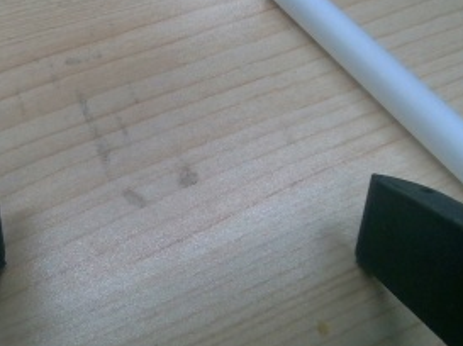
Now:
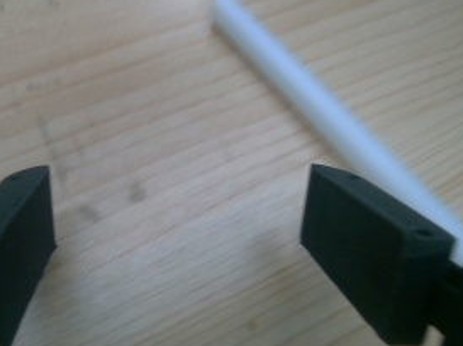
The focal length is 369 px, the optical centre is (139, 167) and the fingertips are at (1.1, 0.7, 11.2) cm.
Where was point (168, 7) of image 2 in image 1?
out of view
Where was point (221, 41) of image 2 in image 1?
[279, 14]
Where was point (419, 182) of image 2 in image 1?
out of view
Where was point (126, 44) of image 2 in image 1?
[173, 18]
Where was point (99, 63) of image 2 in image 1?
[143, 37]
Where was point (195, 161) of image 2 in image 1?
[253, 143]
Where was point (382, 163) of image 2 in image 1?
out of view
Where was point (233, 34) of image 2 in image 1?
[292, 7]
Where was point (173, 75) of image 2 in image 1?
[226, 50]
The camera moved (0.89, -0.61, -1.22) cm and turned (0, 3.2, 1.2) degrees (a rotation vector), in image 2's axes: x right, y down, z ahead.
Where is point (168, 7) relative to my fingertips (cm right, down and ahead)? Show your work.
Match in image 1: out of view, so can't triangulate
Estimated depth ≈ 15.8 cm
Right of the camera = (x − centre x) × depth ÷ focal length = (168 − 139) × 15.8 ÷ 369 = 1.2 cm
Down from the camera = (y − centre y) × depth ÷ focal length = (7 − 167) × 15.8 ÷ 369 = -6.9 cm
From the fingertips = (right, down, depth) − fingertips = (1.2, -6.9, 15.8) − (1.1, 0.7, 11.2) = (0.1, -7.6, 4.6) cm
Between the fingers? no
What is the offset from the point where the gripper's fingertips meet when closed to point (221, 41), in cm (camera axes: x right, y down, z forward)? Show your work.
Match in image 1: (279, 14)
Lens distortion: small
Without the rotation = (279, 14) rotated by (0, -3.2, -1.2) degrees = (253, 14)
Disparity in x = 253 − 221 = 32 px
Pixels from centre = 253 − 139 = 114 px
Depth = (focal length × move right − pixels from centre × move ahead) ÷ disparity = (369 × 0.89 − 114 × (-1.22)) ÷ 32 = (328.41 − (-139.08)) ÷ 32 = 467.49 ÷ 32 = 14.6 cm
Right of the camera = (x − centre x) × depth ÷ focal length = (221 − 139) × 14.6 ÷ 369 = 3.2 cm
Down from the camera = (y − centre y) × depth ÷ focal length = (41 − 167) × 14.6 ÷ 369 = -5.0 cm
From the fingertips = (right, down, depth) − fingertips = (3.2, -5.0, 14.6) − (1.1, 0.7, 11.2) = (2.1, -5.7, 3.4) cm
Between the fingers? no
